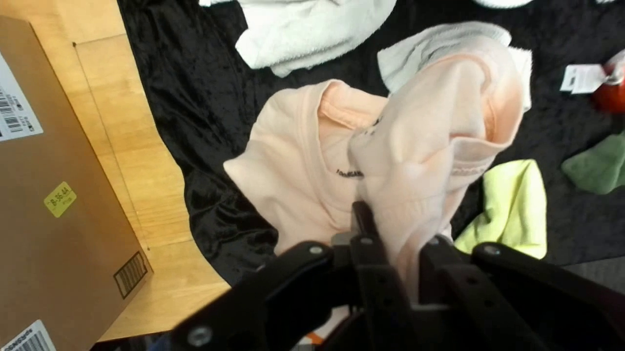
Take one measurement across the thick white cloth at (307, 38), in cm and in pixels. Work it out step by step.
Physical size ≈ 16.0 cm
Opposite edges: (239, 38), (366, 38)
Apparent size = 366 − 239 = 127 px
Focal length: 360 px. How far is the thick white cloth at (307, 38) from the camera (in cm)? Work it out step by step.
Distance = focal length × physical size ÷ apparent size = 360 × 16.0 ÷ 127 = 45.4 cm
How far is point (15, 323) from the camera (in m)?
0.321
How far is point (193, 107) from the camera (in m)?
0.493
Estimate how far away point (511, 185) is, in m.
0.484
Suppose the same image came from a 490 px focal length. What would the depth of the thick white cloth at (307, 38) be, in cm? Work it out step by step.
Distance = focal length × physical size ÷ apparent size = 490 × 16.0 ÷ 127 = 61.7 cm
